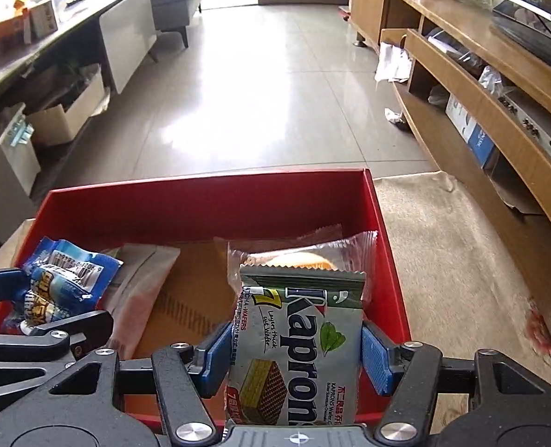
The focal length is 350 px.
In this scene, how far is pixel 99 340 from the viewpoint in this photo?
13.6 cm

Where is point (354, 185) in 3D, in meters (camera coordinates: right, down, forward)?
(0.060, -0.030, 0.261)

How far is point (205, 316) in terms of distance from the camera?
253 mm

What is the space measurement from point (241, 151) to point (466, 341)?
0.73m

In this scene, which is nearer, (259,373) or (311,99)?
(259,373)

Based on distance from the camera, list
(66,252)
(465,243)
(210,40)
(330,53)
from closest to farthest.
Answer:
(66,252) < (465,243) < (330,53) < (210,40)

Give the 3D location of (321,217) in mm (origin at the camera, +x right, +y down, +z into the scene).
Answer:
(37, -5, 278)

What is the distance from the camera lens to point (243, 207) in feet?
0.90

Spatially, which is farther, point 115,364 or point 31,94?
point 31,94

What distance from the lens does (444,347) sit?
0.23 meters

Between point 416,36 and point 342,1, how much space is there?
1.91 meters

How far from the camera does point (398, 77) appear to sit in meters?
0.87

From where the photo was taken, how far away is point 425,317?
0.797 ft

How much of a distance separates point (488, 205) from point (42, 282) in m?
0.64

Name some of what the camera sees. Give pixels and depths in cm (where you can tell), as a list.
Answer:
- long wooden TV cabinet (517, 147): 39.1 cm
- red box (206, 210): 27.8 cm
- blue packet (60, 282): 15.2 cm
- beige patterned cloth (448, 270): 26.9 cm
- clear-wrapped bun (299, 258)

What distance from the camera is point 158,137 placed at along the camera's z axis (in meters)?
0.93

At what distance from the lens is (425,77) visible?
775mm

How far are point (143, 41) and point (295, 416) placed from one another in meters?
1.40
